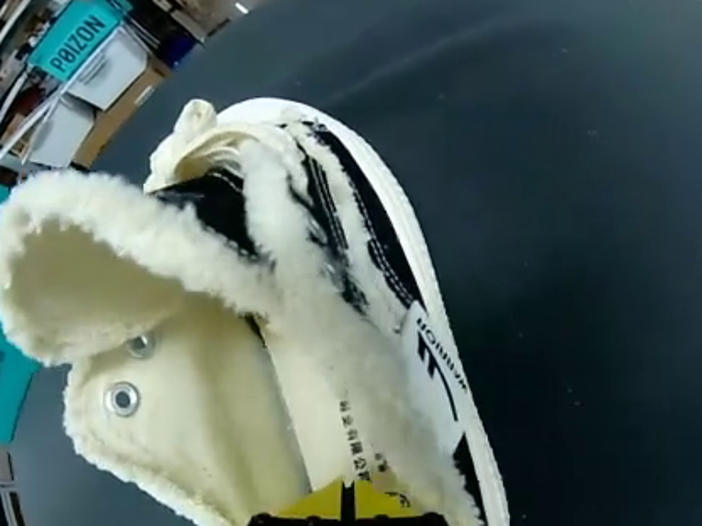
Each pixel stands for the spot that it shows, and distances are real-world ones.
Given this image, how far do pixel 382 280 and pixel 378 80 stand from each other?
0.158 meters

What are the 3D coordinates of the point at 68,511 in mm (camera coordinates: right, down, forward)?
(-304, 238, 212)

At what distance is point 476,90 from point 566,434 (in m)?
0.178

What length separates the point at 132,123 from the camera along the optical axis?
357 mm

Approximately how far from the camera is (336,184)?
123mm

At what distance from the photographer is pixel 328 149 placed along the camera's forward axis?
0.424 feet

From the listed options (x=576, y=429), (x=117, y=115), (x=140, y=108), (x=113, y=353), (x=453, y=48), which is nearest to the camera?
(x=113, y=353)

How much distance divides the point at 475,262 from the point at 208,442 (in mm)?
124

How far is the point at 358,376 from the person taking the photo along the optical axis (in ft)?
0.296

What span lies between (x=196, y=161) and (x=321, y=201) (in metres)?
0.044

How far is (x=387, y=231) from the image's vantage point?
122 millimetres

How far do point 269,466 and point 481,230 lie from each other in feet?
0.417

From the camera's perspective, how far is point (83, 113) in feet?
3.205

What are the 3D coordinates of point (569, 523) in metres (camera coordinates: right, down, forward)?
(0.090, 0.096, 0.092)

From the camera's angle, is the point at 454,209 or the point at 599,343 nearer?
the point at 599,343

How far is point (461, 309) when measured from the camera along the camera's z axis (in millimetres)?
141

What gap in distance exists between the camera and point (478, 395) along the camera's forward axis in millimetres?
127

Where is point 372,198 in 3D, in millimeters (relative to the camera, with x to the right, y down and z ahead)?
(8, -24, 126)

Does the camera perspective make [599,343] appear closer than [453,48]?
Yes

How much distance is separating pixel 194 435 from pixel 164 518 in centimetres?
15.4

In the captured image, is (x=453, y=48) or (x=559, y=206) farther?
(x=453, y=48)

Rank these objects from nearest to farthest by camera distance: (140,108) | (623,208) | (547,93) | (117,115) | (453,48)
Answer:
(623,208), (547,93), (453,48), (140,108), (117,115)

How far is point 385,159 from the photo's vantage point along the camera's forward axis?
18.2 centimetres
